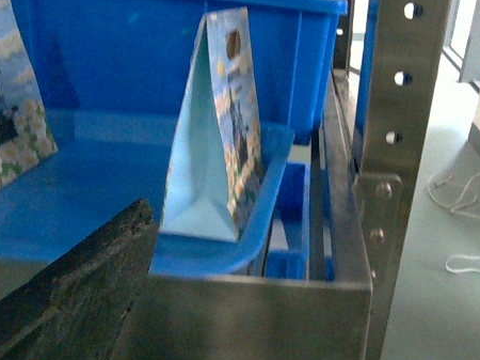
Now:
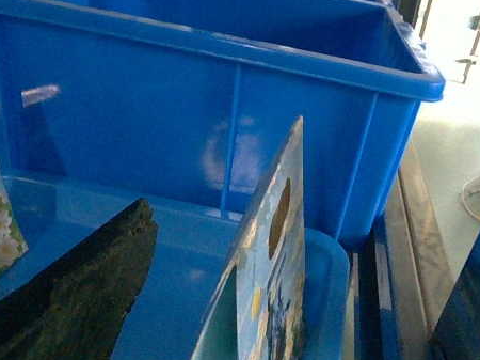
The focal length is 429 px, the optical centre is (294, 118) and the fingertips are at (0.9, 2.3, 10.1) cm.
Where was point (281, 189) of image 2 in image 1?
[231, 27]
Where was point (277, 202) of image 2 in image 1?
[230, 30]
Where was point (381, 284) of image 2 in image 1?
[321, 155]
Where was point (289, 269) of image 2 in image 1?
[246, 103]
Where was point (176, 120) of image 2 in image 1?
[160, 51]
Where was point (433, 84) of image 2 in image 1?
[339, 2]
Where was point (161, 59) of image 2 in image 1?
[147, 4]
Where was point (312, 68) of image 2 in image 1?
out of view
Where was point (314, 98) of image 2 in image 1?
[259, 22]
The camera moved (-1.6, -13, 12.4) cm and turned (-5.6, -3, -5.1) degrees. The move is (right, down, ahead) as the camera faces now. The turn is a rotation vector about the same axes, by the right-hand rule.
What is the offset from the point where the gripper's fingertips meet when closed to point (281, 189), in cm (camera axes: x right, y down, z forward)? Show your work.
Same point in image 1: (231, 27)
Lens distortion: small
With the camera's turn undone = (231, 27) rotated by (5.6, 3, 5.1) degrees = (263, -22)
Shift in y = -22 − 189 = -211 px
Pixels from centre = -22 − 118 = -140 px
Depth = (focal length × move down − pixels from centre × move ahead) / shift = (429 × (-13) − (-140) × 12.4) / (-211) = (-5577 − (-1736)) / (-211) = -3841 / (-211) = 18.2 cm
Right of the camera = (x − centre x) × depth / focal length = (281 − 294) × 18.2 / 429 = -0.6 cm
Down from the camera = (y − centre y) × depth / focal length = (189 − 118) × 18.2 / 429 = 3.0 cm
From the fingertips = (right, down, depth) − fingertips = (-0.6, 3.0, 18.2) − (0.9, 2.3, 10.1) = (-1.5, 0.7, 8.1) cm
Between the fingers? no
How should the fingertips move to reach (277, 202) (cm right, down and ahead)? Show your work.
Same point in image 1: (230, 30)
Lens distortion: small
With the camera's turn undone = (230, 30) rotated by (5.6, 3, 5.1) degrees = (262, -19)
Shift in y = -19 − 202 = -221 px
Pixels from centre = -19 − 118 = -137 px
Depth = (focal length × move down − pixels from centre × move ahead) / shift = (429 × (-13) − (-137) × 12.4) / (-221) = (-5577 − (-1698.8)) / (-221) = -3878.2 / (-221) = 17.5 cm
Right of the camera = (x − centre x) × depth / focal length = (277 − 294) × 17.5 / 429 = -0.7 cm
Down from the camera = (y − centre y) × depth / focal length = (202 − 118) × 17.5 / 429 = 3.4 cm
From the fingertips = (right, down, depth) − fingertips = (-0.7, 3.4, 17.5) − (0.9, 2.3, 10.1) = (-1.6, 1.1, 7.4) cm
Between the fingers? no
